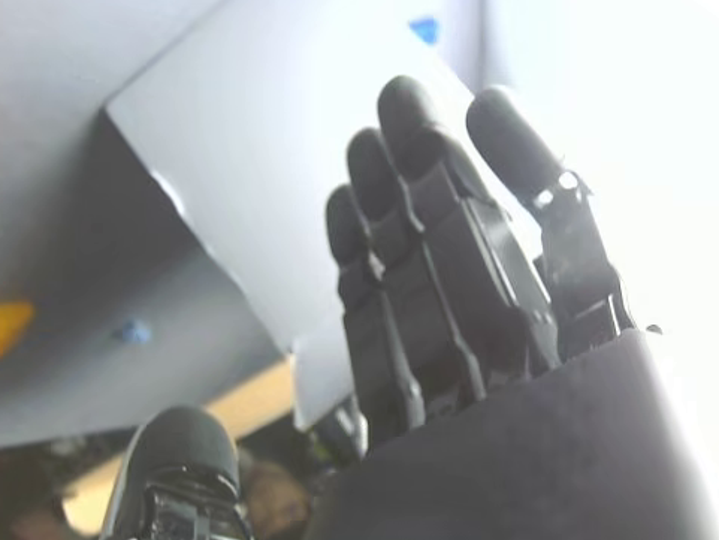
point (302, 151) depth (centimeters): 24.5
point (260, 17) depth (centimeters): 26.8
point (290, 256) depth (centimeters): 23.4
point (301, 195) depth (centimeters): 24.0
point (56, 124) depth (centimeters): 27.5
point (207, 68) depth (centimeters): 26.9
